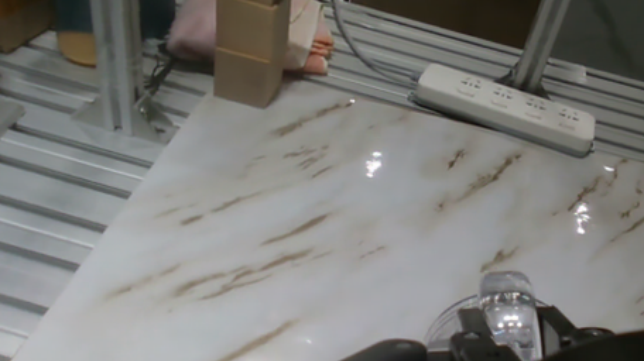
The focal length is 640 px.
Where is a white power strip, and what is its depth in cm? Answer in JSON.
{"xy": [455, 92], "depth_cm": 77.5}
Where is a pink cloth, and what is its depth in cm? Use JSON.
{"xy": [191, 38], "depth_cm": 73.4}
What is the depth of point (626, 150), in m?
0.803
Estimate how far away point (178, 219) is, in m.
0.555
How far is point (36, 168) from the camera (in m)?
0.573
